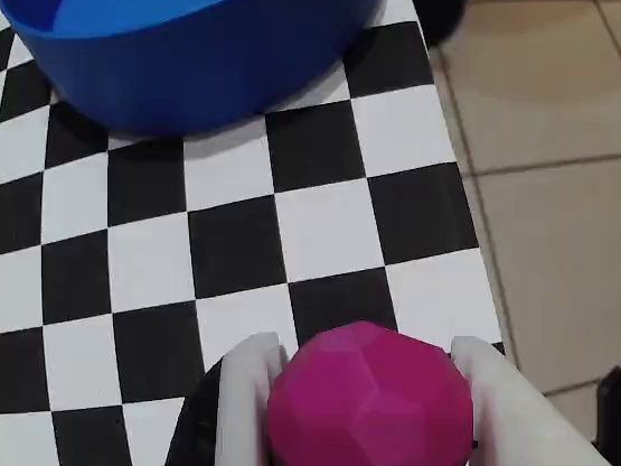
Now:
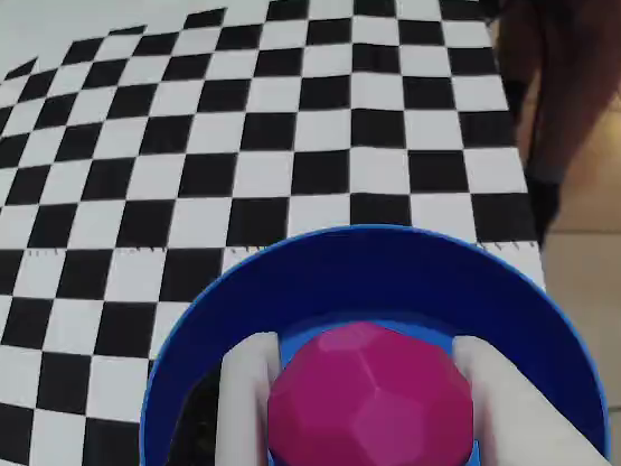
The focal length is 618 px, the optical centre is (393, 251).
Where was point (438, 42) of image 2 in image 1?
out of view
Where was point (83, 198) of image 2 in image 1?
out of view
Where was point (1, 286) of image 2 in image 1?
out of view
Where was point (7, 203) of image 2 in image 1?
out of view
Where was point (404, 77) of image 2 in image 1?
out of view
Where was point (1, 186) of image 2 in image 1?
out of view
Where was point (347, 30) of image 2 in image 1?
out of view
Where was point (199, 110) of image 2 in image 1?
out of view
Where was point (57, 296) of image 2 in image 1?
out of view
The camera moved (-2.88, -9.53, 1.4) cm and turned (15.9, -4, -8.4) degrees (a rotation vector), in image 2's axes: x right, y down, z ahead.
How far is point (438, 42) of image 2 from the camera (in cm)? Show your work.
Same point in image 1: out of view, so can't triangulate
Depth ≈ 25.1 cm
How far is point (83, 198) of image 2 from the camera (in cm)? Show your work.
Same point in image 1: out of view, so can't triangulate
Depth ≈ 19.9 cm
